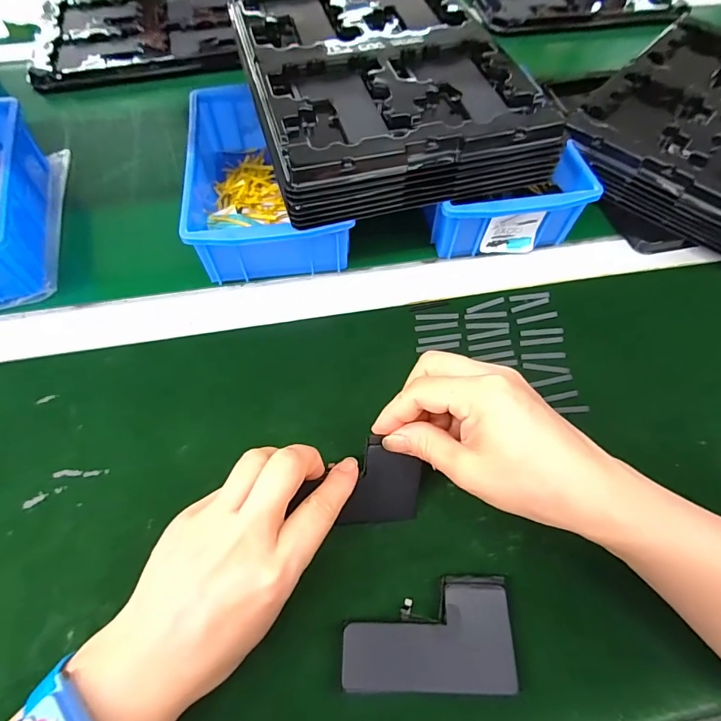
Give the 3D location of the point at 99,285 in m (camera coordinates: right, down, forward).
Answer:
(-0.277, -0.079, 0.452)

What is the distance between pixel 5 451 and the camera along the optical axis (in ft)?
0.971

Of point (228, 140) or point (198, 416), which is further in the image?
point (228, 140)

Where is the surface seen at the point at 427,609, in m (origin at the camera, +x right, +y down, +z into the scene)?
(0.040, 0.147, 0.248)

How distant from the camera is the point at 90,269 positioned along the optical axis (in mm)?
445

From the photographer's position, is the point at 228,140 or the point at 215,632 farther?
the point at 228,140

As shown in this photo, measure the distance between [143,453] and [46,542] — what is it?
7.6 centimetres

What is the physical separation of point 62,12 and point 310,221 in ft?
1.868

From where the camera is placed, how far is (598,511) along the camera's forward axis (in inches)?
7.78

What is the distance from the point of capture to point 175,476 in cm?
29.7

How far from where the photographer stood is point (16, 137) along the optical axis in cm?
38.2

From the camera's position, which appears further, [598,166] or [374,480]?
[598,166]

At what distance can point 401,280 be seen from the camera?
0.372 metres

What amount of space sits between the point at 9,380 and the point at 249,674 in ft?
0.920

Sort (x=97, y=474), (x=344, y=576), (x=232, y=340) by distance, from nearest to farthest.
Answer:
(x=344, y=576) → (x=97, y=474) → (x=232, y=340)

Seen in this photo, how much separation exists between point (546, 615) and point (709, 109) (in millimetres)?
491

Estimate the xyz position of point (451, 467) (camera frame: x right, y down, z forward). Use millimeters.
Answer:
(48, 57, 224)

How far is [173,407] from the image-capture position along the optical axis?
1.058ft

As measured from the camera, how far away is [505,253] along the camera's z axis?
1.279 ft

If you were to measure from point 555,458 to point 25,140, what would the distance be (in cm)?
51.5

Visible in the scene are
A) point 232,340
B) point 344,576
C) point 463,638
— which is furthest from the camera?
point 463,638

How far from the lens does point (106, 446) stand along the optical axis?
30.4 cm

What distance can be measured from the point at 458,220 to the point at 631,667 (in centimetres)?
31.8
